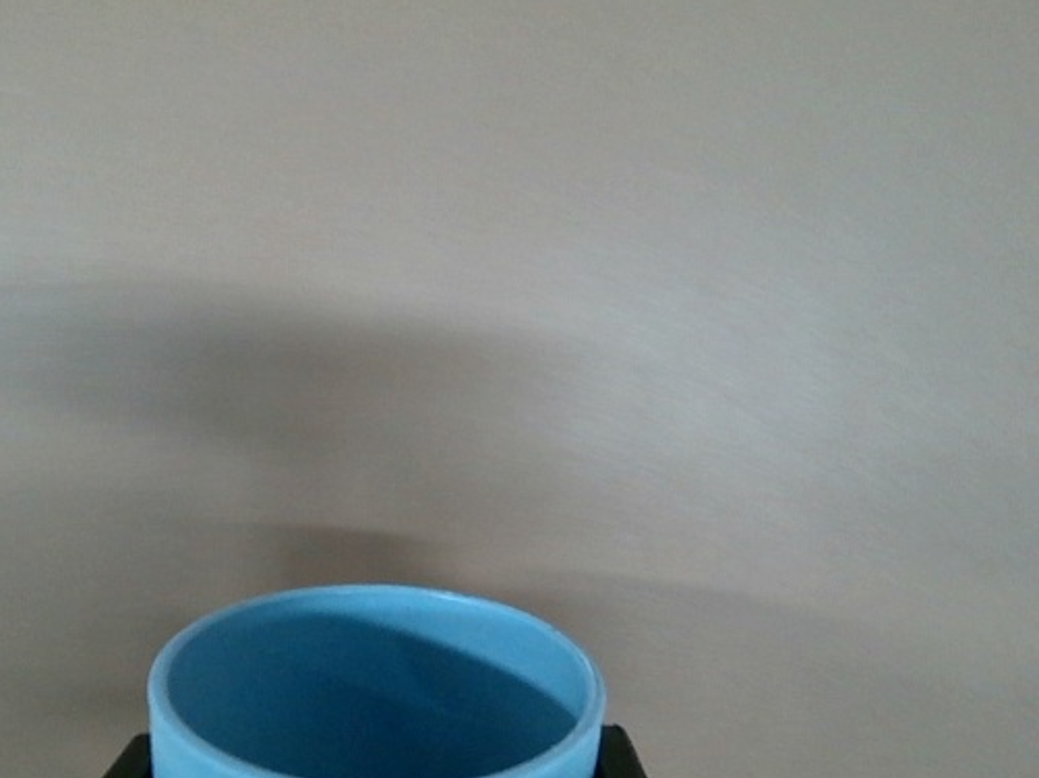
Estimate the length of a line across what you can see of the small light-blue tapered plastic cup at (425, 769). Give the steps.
True size ≈ 6.8 cm
Edge pixels: (154, 769), (592, 769)
Apparent size = 592 - 154 = 438 px
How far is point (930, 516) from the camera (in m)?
0.231
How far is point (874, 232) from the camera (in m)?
0.225
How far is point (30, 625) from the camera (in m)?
0.253
